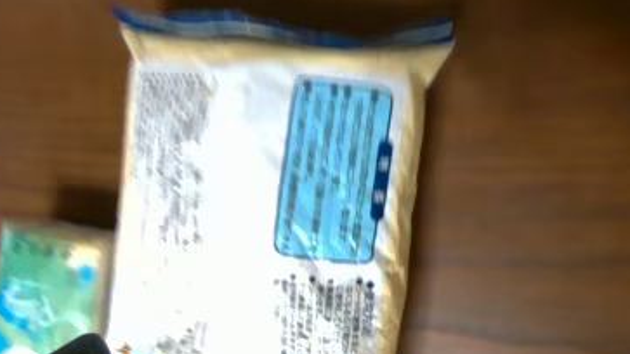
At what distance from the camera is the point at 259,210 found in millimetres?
199

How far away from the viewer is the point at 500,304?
0.21m

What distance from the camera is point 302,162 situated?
0.639ft

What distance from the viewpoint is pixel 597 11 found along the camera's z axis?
0.649 feet

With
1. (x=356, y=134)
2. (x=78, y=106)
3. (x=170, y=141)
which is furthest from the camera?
(x=78, y=106)

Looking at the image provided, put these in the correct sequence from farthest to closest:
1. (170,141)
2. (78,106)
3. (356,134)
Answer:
1. (78,106)
2. (170,141)
3. (356,134)

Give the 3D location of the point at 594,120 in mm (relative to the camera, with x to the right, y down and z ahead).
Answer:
(105, -21, 199)

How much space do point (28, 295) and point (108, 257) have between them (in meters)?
0.04

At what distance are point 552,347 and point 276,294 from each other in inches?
4.18

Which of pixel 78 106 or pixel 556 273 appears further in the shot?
pixel 78 106

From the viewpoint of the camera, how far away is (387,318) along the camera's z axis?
19.7 centimetres

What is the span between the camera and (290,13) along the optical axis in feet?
0.78

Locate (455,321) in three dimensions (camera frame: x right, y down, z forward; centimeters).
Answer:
(5.6, 5.7, 21.9)

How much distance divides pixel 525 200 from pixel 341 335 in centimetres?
8.6

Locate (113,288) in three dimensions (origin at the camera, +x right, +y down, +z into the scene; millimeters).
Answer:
(-76, 43, 228)

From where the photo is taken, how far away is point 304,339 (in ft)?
0.65

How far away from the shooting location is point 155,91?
0.22m

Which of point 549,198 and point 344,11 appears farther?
point 344,11

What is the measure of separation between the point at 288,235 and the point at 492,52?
104mm

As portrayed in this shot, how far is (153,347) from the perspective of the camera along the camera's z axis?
22.2 centimetres

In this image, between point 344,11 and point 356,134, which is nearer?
point 356,134

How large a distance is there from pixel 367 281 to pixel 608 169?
0.10 m

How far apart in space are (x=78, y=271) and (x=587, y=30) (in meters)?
0.22
